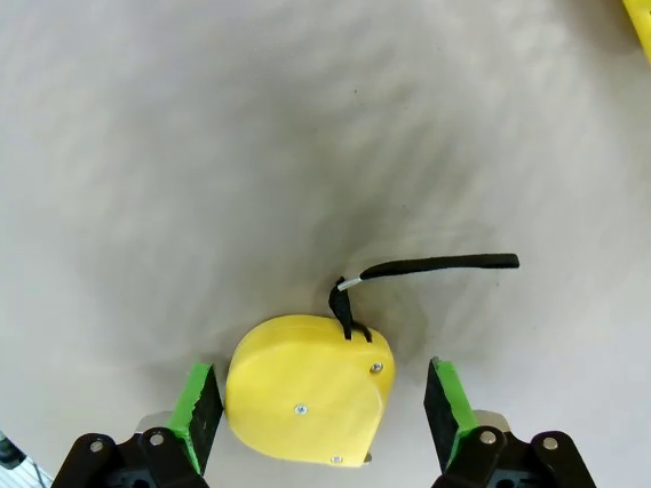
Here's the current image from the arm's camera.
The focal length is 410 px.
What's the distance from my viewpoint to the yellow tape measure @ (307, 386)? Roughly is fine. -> roughly 132 millimetres
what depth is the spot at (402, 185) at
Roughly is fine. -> roughly 132 millimetres
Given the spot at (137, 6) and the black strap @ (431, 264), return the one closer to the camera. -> the spot at (137, 6)
